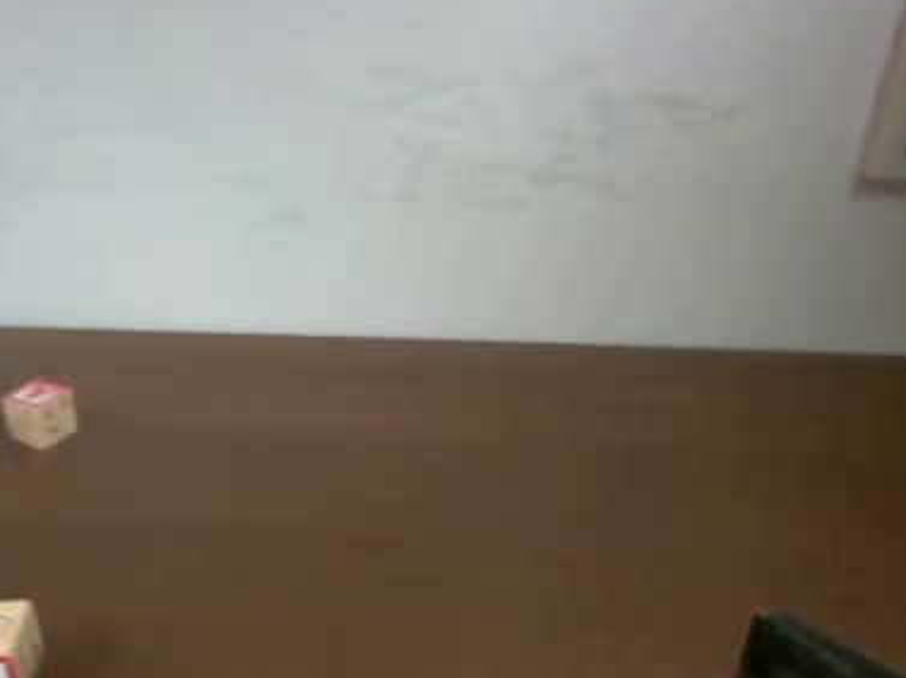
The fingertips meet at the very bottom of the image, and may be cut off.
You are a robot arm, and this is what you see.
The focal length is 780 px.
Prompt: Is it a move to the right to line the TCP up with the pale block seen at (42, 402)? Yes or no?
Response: No

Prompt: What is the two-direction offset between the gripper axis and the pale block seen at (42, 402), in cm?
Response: 20.0 centimetres left and 15.3 centimetres down.

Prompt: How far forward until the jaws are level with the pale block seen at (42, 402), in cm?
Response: 35.8 centimetres forward.

